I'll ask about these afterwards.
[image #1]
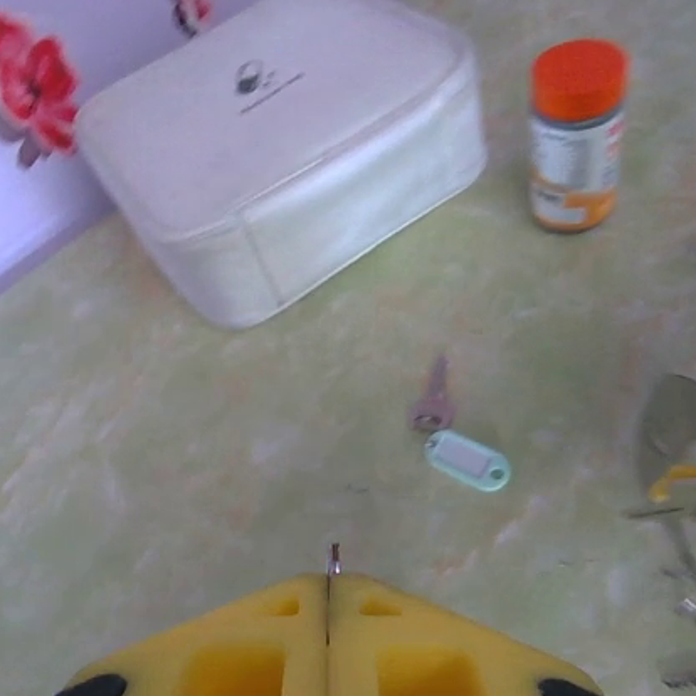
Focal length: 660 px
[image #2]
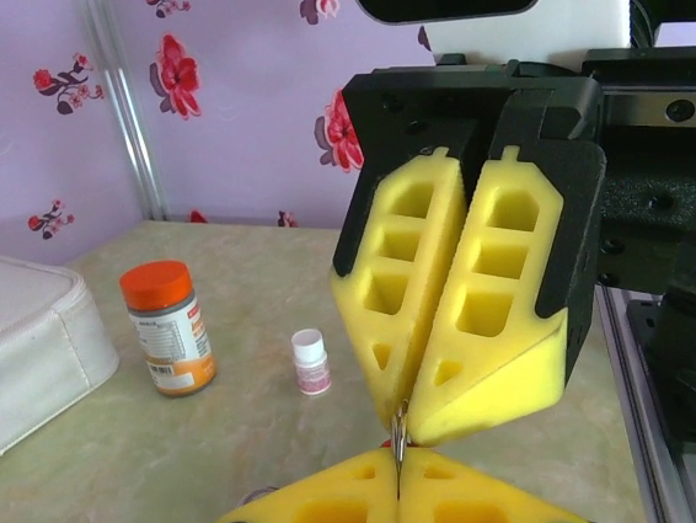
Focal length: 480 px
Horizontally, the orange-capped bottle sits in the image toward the left.
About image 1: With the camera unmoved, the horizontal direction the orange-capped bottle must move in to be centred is left.
